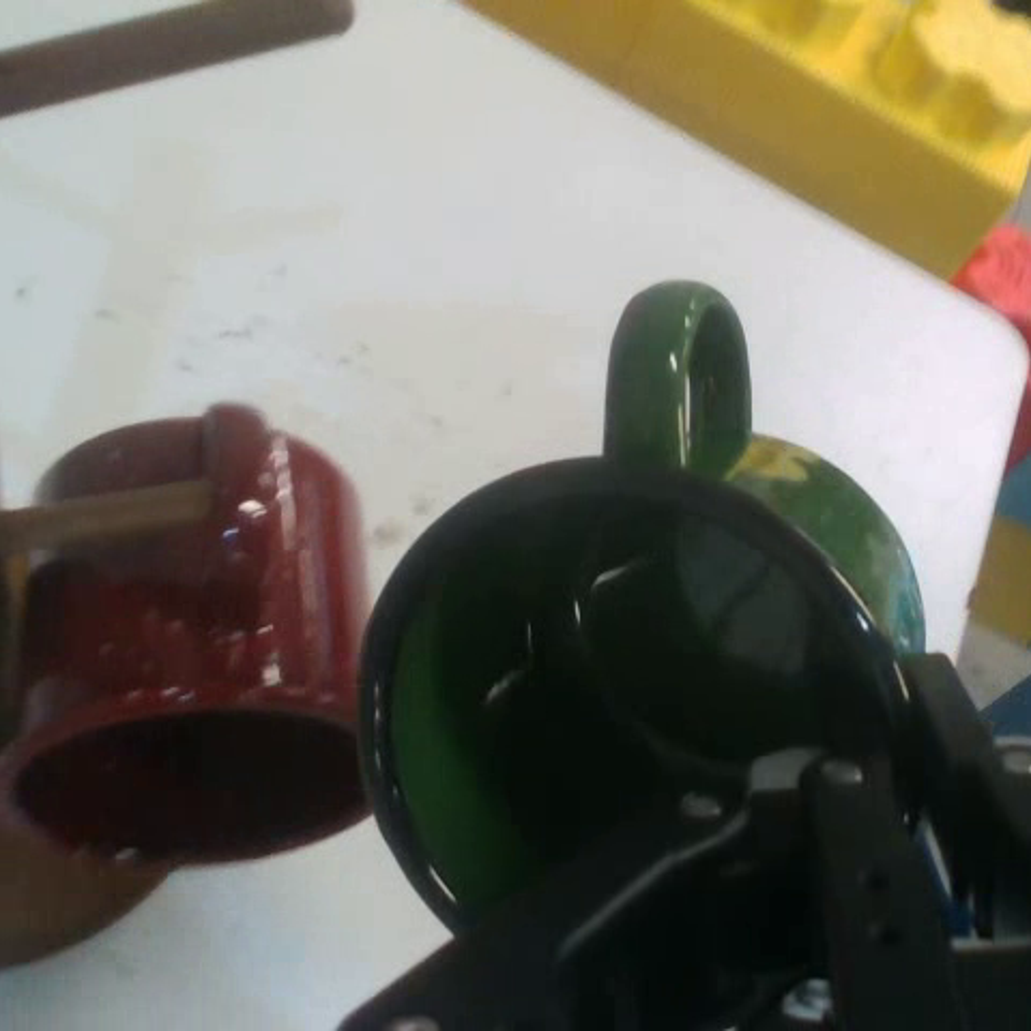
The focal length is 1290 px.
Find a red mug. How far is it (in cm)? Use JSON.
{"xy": [187, 656], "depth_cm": 29.0}
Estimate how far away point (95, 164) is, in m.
0.533
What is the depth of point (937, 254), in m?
0.986
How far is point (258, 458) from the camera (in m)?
0.308
